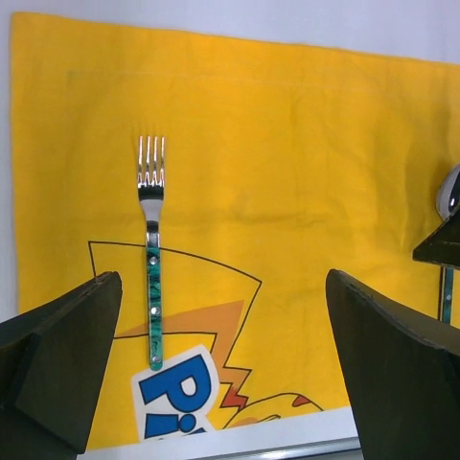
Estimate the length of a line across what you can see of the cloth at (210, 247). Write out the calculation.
Actual size ≈ 45.1 cm
Endpoints: (15, 224), (438, 274)
Apparent size = √((438 − 15)² + (274 − 224)²) = 426 px
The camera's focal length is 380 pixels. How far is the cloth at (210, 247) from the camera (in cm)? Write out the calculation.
Distance from the camera = focal length × actual size ÷ apparent size = 380 × 45.1 ÷ 426 = 40.2 cm
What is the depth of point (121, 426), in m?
0.342
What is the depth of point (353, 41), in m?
0.403
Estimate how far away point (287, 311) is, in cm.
38.5
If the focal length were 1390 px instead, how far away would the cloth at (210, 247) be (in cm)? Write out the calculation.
Distance from the camera = focal length × actual size ÷ apparent size = 1390 × 45.1 ÷ 426 = 147.2 cm
